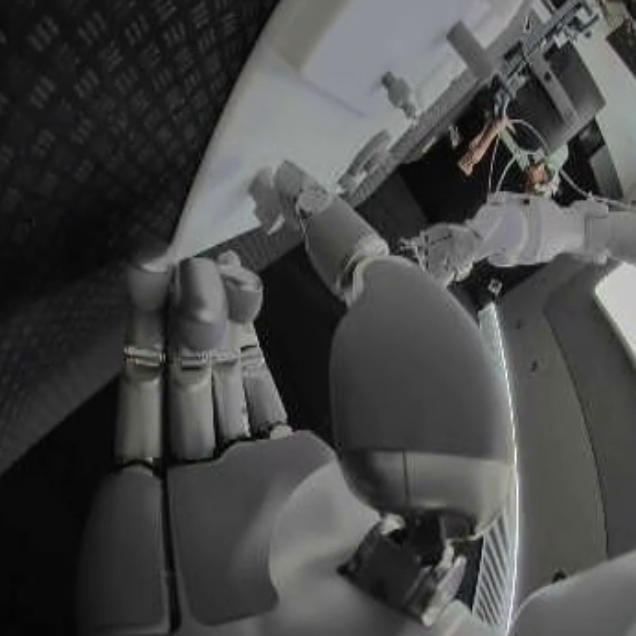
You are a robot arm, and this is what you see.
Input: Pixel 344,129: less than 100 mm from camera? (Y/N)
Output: N
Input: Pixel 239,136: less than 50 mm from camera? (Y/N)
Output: N
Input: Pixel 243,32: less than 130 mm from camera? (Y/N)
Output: Y
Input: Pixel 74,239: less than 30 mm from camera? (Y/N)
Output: N
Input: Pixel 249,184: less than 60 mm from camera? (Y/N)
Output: N
